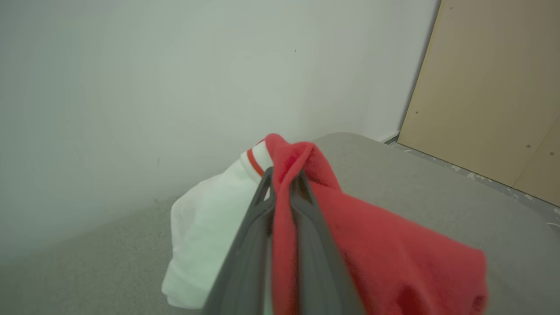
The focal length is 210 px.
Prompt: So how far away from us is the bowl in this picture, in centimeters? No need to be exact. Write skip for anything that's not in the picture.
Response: skip

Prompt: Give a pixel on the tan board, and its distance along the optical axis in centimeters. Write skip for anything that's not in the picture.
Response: (490, 87), 89cm

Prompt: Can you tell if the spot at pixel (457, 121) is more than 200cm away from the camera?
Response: No

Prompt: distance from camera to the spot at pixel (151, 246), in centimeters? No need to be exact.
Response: 24cm

